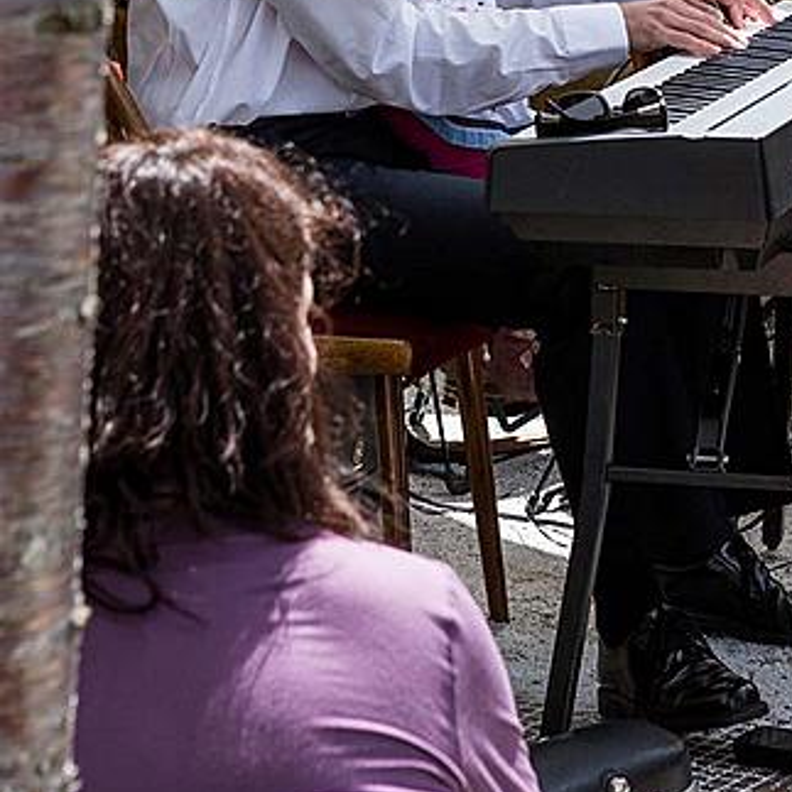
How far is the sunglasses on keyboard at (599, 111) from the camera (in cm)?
539.5
